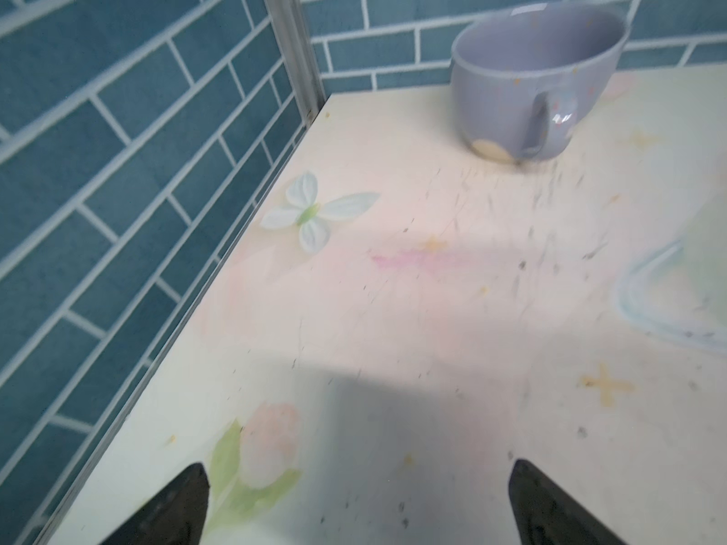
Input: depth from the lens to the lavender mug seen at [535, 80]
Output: roughly 213 mm
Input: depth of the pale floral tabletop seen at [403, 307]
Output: roughly 221 mm
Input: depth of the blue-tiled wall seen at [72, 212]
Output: roughly 223 mm
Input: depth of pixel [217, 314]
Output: roughly 250 mm
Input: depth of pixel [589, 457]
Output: roughly 149 mm
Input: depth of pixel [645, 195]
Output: roughly 241 mm
